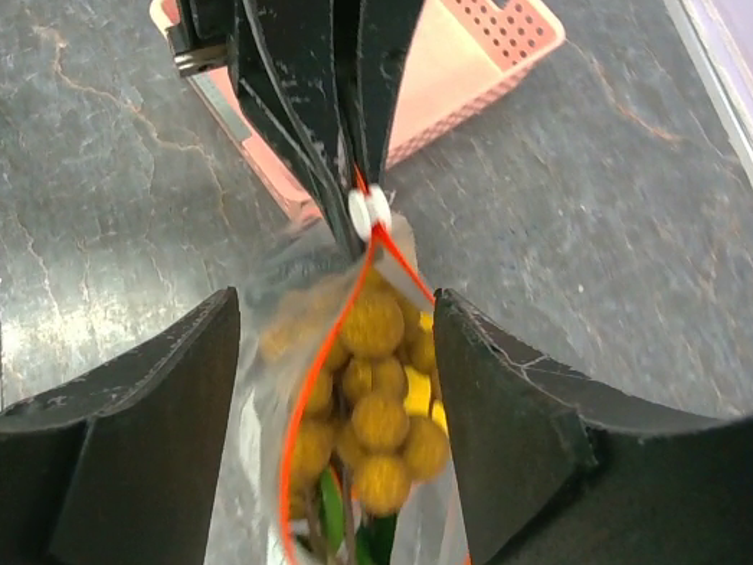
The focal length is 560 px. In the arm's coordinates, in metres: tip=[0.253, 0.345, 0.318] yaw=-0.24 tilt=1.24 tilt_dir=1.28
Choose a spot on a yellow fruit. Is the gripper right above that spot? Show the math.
Yellow fruit: pixel (382, 476)
Where the gripper would land: (318, 323)
Gap right in the picture ≈ 0.025 m
Gap up in the picture ≈ -0.048 m
Picture right, in the arm's axes = (cos(yaw), sin(yaw)) = (cos(-0.24), sin(-0.24)) = (0.971, -0.238)
Picture up, in the arm's axes = (-sin(yaw), cos(yaw)) = (0.238, 0.971)
Move = gap right · picture right + gap up · picture up = 0.025 · (0.971, -0.238) + (-0.048) · (0.238, 0.971) = (0.013, -0.053) m
Target = tip + move = (0.253, 0.345) + (0.013, -0.053) = (0.266, 0.292) m
Distance to move = √(0.013² + (-0.053)²) = 0.055 m
Lined up (within 0.02 m)? 0.055 ≥ 0.02, so no
